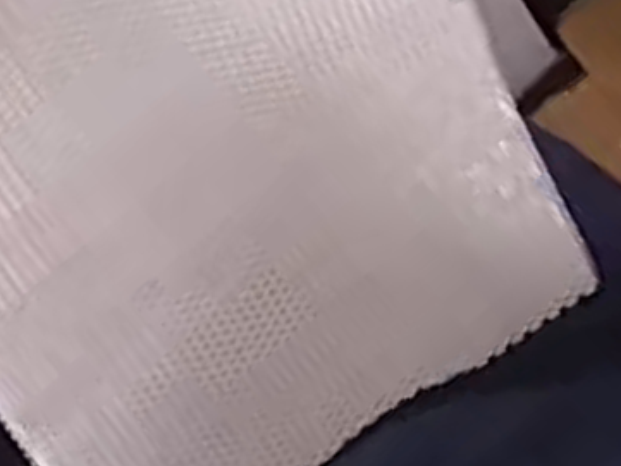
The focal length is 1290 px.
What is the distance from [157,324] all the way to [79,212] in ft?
0.20

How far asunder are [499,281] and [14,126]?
0.767ft

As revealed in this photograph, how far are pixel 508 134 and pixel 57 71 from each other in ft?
0.67

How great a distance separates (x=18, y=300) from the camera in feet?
1.69

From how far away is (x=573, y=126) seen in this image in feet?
3.47

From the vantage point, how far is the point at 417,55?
0.54m

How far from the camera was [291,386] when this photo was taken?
0.57 metres

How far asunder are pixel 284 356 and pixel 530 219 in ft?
0.43

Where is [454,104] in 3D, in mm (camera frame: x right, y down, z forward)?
(62, -56, 562)

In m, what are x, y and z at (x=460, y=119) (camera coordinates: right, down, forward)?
(0.065, -0.050, 0.567)

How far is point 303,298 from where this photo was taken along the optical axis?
566 millimetres

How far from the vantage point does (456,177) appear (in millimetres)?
578

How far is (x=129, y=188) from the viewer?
527 millimetres

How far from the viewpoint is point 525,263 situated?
601 mm

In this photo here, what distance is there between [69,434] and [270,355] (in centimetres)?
9.4

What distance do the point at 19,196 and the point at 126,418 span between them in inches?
4.28

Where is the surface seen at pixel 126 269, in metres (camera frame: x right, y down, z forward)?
(-0.077, 0.015, 0.537)

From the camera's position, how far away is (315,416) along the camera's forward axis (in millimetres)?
581
